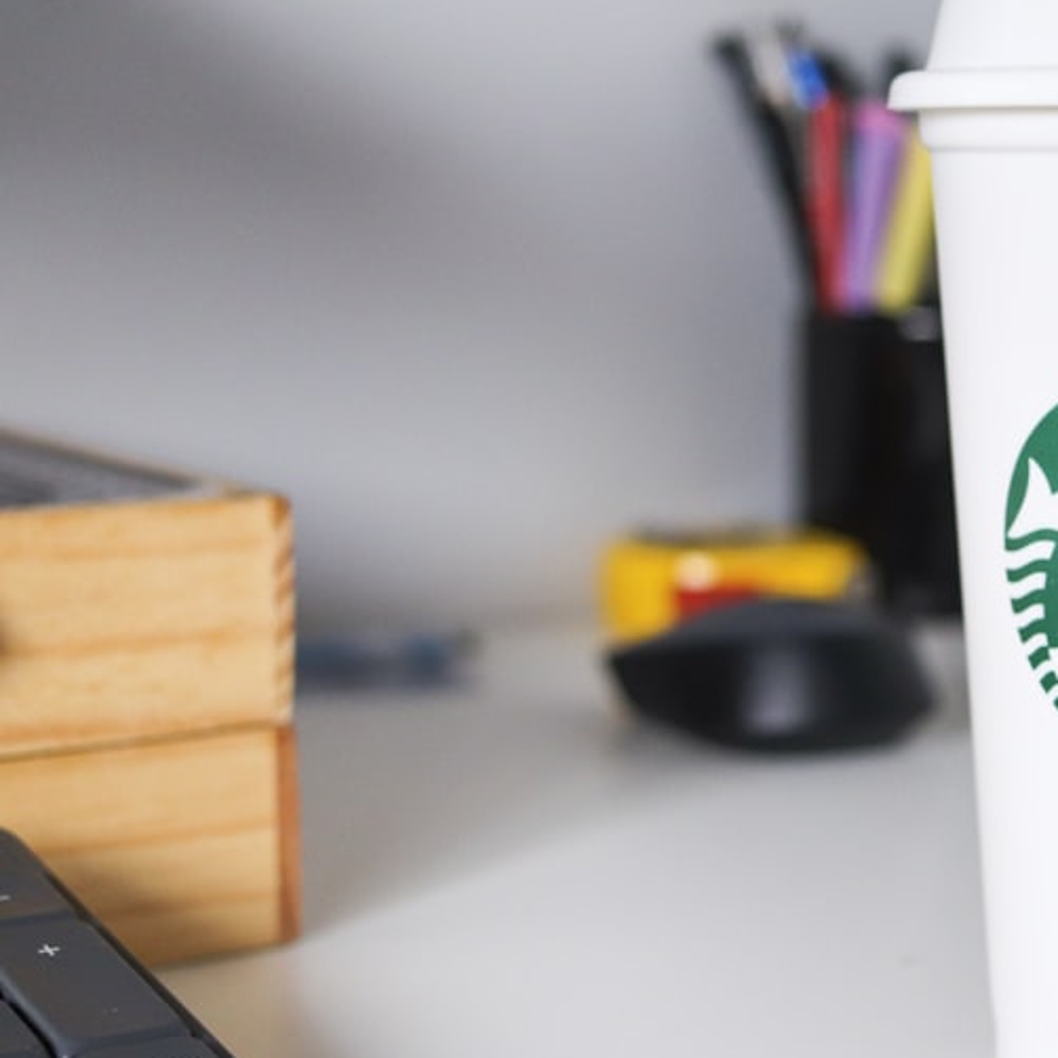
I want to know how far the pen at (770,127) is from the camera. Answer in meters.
0.908 m

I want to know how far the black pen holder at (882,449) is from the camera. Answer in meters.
0.908 m

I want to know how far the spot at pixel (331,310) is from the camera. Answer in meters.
0.857 m

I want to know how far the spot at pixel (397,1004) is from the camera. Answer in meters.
0.558 m

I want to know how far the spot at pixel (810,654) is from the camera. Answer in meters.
0.739 m

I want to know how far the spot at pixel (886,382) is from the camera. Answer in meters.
0.904 m

